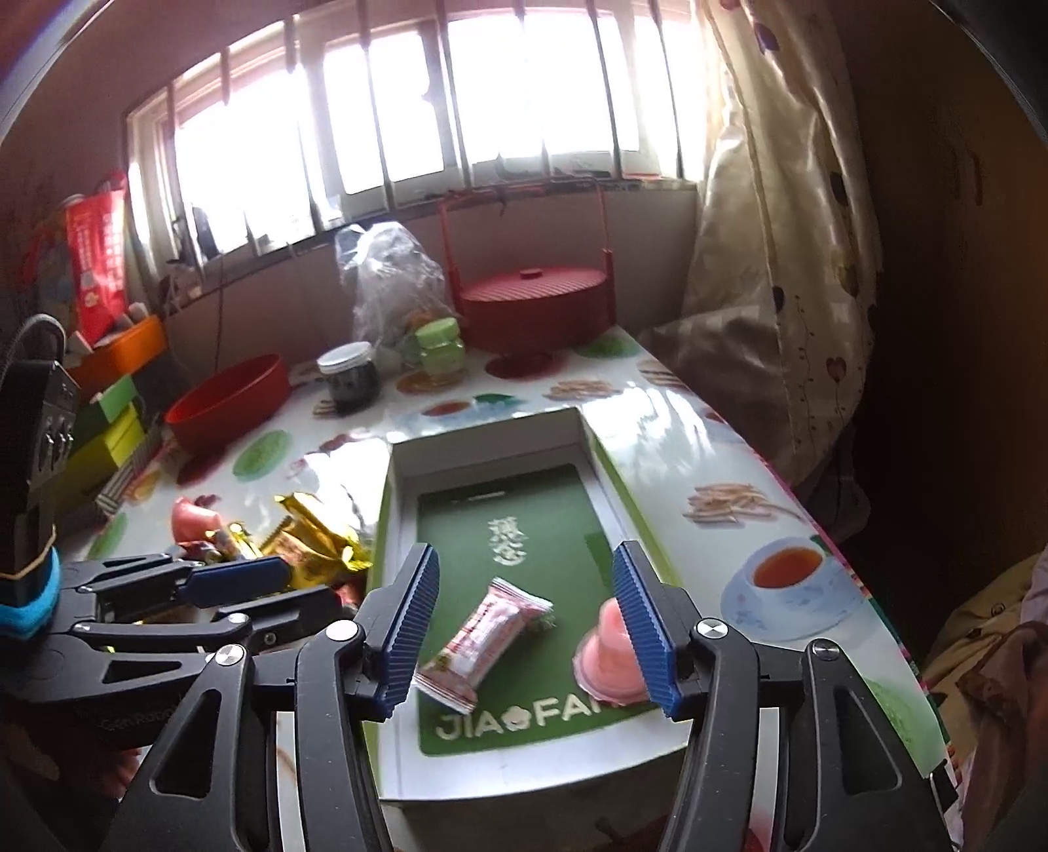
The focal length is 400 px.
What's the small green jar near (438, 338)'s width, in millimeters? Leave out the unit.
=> 51
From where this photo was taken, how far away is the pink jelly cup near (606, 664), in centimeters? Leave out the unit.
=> 15.5
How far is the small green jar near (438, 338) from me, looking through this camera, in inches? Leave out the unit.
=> 17.7
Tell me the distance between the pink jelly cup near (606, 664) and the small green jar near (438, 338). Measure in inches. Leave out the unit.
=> 15.4
